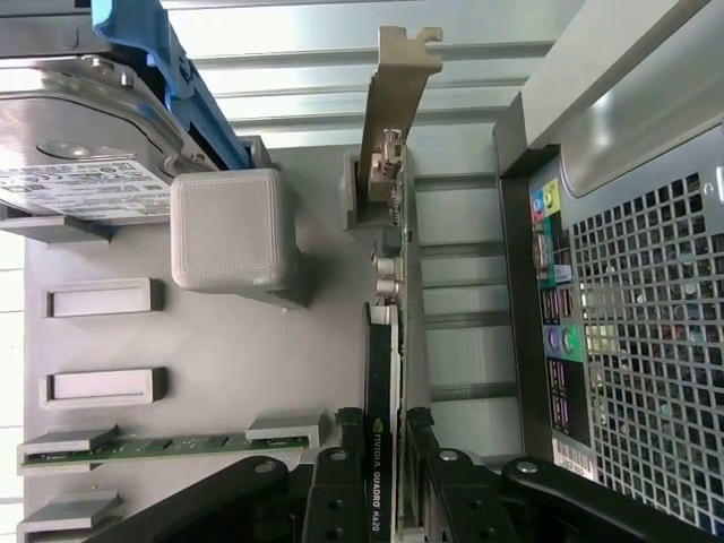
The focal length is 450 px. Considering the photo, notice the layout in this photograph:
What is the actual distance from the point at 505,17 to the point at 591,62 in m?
0.147

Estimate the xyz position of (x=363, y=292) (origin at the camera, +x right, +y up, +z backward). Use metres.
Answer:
(0.002, -0.009, -0.250)

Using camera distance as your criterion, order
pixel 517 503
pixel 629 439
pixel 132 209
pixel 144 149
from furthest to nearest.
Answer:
pixel 132 209 → pixel 629 439 → pixel 144 149 → pixel 517 503

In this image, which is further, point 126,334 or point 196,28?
point 196,28

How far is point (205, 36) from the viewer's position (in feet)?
0.881

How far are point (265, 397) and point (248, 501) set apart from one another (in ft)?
0.525

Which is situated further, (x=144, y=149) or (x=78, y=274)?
(x=78, y=274)

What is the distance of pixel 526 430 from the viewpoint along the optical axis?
0.232 metres

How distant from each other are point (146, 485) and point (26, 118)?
7.76 inches

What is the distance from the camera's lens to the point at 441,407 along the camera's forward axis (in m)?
0.249

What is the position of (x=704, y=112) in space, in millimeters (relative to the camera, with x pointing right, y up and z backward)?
(93, 44, -119)

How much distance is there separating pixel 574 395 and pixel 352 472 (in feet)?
0.500

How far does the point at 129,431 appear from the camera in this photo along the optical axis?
240 mm

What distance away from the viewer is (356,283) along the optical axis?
0.250 meters

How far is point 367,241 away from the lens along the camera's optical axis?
25.3 centimetres

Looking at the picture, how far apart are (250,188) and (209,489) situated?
68mm

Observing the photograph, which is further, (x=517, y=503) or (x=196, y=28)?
(x=196, y=28)

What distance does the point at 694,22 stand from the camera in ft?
0.373

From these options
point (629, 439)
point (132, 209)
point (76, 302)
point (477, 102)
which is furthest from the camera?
point (477, 102)

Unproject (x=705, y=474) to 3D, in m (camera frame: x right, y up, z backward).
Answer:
(0.102, -0.058, -0.130)

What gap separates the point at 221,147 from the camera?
0.159m

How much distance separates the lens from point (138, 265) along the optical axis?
24.9cm

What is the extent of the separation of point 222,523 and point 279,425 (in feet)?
0.479
